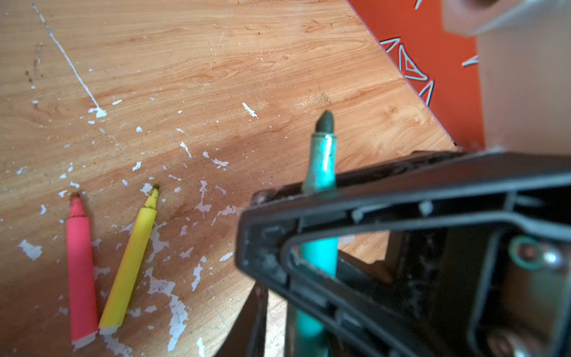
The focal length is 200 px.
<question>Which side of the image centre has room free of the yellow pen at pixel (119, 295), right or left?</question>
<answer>right</answer>
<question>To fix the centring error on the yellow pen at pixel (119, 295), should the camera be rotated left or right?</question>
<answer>left</answer>
